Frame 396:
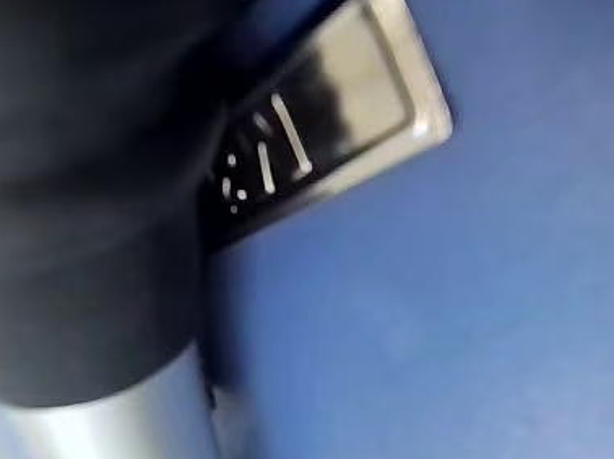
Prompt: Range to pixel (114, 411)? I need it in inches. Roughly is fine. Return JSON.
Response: {"value_in": 4}

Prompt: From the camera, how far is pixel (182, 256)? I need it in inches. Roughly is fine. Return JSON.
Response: {"value_in": 3}

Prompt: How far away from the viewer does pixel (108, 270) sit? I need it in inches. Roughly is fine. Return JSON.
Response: {"value_in": 4}

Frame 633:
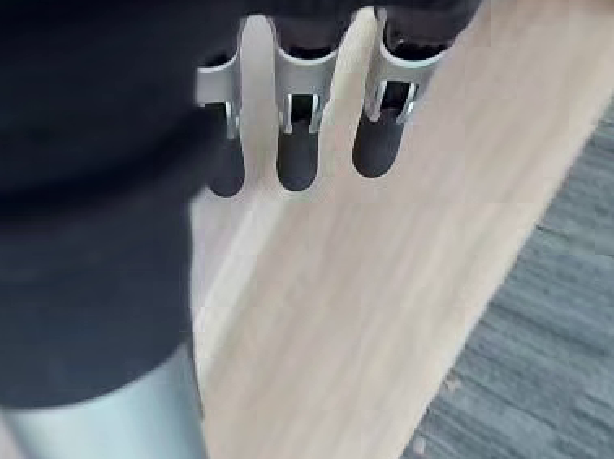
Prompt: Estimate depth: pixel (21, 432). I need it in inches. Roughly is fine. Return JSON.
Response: {"value_in": 2}

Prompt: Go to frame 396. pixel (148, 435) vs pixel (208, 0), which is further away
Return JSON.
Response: {"value": "pixel (148, 435)"}

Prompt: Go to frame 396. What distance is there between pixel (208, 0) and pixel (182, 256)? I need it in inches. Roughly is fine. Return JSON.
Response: {"value_in": 2}

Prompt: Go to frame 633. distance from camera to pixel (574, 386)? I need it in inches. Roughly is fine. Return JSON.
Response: {"value_in": 20}

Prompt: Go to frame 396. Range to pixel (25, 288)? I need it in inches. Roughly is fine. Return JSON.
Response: {"value_in": 4}

